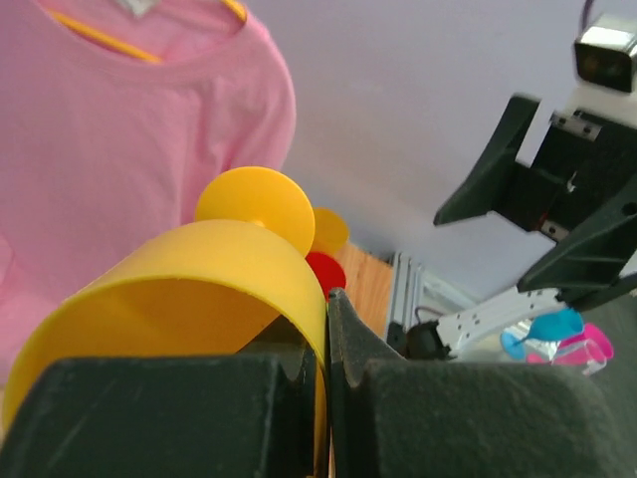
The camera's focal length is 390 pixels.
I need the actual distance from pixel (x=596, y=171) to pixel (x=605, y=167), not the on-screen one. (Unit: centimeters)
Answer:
0.6 centimeters
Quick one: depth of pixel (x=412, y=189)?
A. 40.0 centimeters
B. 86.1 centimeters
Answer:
B. 86.1 centimeters
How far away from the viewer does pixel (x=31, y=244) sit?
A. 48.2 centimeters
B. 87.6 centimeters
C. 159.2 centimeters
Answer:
A. 48.2 centimeters
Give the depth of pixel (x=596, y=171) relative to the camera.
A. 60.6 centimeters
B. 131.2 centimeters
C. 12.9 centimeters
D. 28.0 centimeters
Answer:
D. 28.0 centimeters
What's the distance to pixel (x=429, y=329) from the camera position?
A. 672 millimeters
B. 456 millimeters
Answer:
A. 672 millimeters
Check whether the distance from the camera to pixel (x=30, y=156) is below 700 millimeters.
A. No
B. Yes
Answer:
B. Yes
